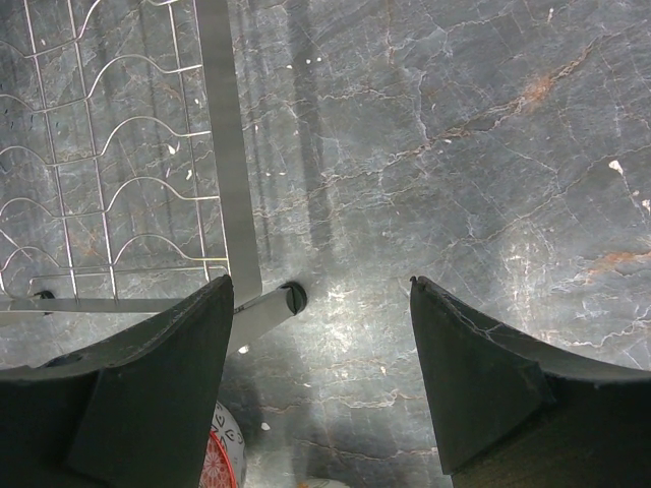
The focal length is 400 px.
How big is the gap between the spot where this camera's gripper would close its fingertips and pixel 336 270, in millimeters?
117

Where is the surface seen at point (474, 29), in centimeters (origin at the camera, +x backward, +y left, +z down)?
(-21.7, -8.2, -11.9)

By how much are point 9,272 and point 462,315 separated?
45.6 centimetres

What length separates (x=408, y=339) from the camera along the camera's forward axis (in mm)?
256

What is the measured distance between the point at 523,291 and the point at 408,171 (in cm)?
9.7

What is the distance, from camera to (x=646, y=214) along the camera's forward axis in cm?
20.1

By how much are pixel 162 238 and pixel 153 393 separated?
257 mm

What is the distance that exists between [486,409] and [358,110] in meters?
0.20

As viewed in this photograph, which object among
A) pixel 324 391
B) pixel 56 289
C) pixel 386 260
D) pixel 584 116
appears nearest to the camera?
pixel 584 116

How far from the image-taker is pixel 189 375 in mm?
101

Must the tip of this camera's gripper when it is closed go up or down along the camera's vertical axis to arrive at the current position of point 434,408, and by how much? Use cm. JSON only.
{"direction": "down", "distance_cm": 3.2}

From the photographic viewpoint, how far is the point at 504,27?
0.21m

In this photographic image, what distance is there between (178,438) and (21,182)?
383 millimetres

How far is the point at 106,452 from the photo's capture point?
2.57 inches

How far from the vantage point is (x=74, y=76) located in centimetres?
32.4

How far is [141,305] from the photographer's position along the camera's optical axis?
331 millimetres

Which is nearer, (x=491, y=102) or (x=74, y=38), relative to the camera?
(x=491, y=102)

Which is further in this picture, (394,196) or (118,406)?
(394,196)

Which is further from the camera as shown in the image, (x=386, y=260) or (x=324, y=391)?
(x=324, y=391)

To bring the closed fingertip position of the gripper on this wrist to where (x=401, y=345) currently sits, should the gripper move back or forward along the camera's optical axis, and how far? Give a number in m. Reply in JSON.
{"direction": "forward", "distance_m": 0.109}

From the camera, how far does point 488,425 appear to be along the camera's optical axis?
8.1cm

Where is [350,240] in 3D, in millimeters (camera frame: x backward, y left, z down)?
(-260, -16, -3)

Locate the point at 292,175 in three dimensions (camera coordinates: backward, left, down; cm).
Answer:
(-26.7, 2.2, -4.7)

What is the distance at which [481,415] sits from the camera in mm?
84

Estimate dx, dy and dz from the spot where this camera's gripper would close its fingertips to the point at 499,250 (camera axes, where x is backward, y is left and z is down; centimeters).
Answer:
(-7.9, -10.3, -1.4)

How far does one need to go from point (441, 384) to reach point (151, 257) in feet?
0.91

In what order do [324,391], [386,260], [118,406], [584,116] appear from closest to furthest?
1. [118,406]
2. [584,116]
3. [386,260]
4. [324,391]
